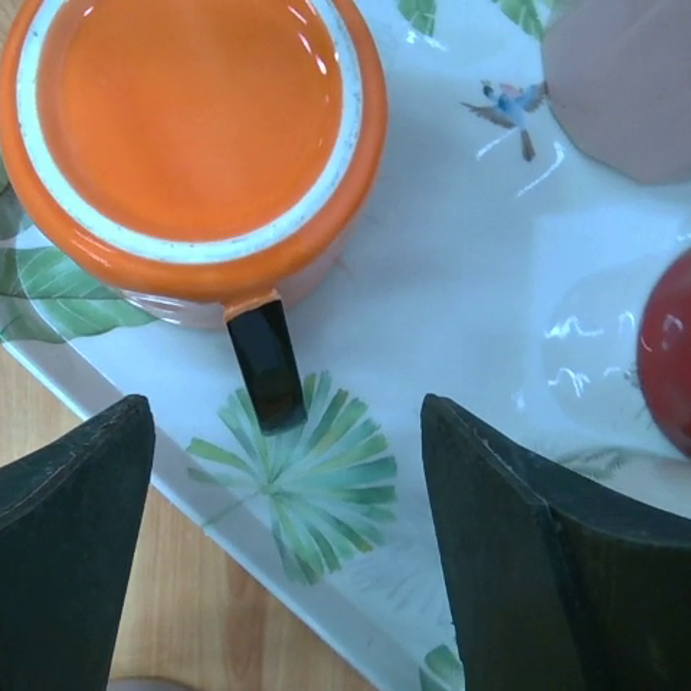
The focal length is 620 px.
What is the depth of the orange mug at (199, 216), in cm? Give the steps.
True size ≈ 6.4 cm
Edge pixels: (32, 216), (351, 216)
Apparent size = 351 - 32 = 319 px
Depth = focal length · true size / apparent size = 620 · 6.4 / 319 = 12.4 cm
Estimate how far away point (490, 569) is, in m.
0.10
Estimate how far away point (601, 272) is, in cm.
21.8
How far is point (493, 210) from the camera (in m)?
0.22
